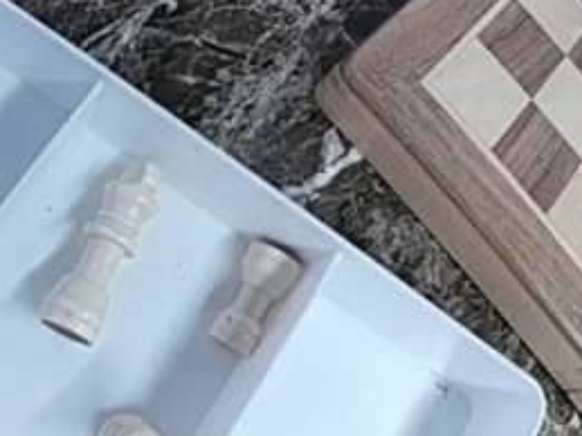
<question>Please compute the straight-line distance between the surface at (376, 412) and the surface at (178, 214). Use centimetres. A rough figure will do. Return JSON.</question>
<answer>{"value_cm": 9}</answer>
<question>What distance is the surface at (376, 412) from the camera at? Use centimetres. A rough figure will do. Return JSON.</question>
<answer>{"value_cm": 24}</answer>
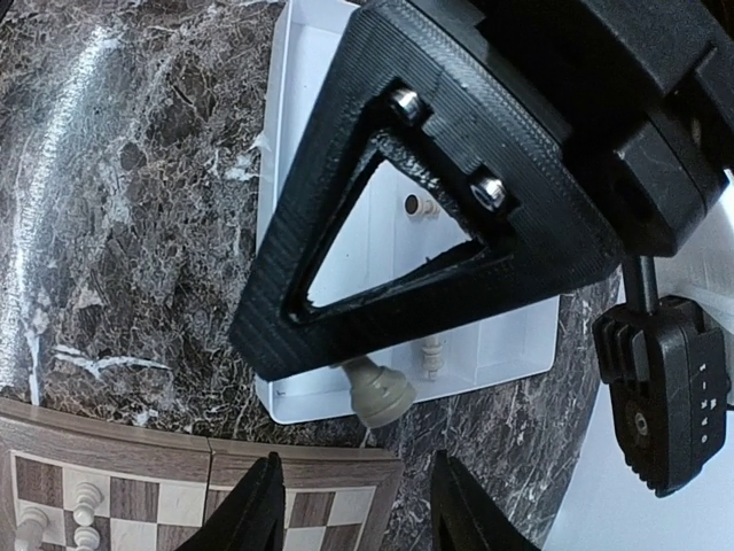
<question>Please compute the straight-line distance between the surface at (286, 111) and the surface at (268, 330). Use centimetres. A rough figure will do. Return JSON.</question>
<answer>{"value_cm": 20}</answer>
<question>What distance is the surface at (499, 286) from the camera at? Use centimetres. A rough figure will do. Return JSON.</question>
<answer>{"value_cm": 6}</answer>
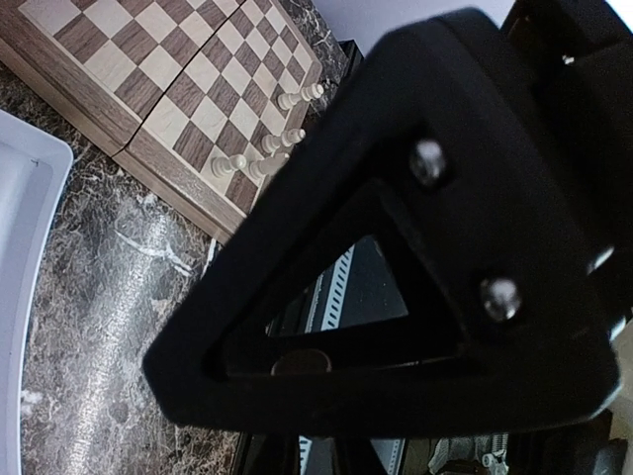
<question>Please compute the straight-line distance between the surface at (569, 382) and the surface at (508, 409). Use centimetres. A rough figure will do. Return JSON.</question>
<answer>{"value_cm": 1}</answer>
<question>What distance is the surface at (508, 409) from the camera at? Use centimetres. A rough figure will do. Return JSON.</question>
<answer>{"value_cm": 4}</answer>
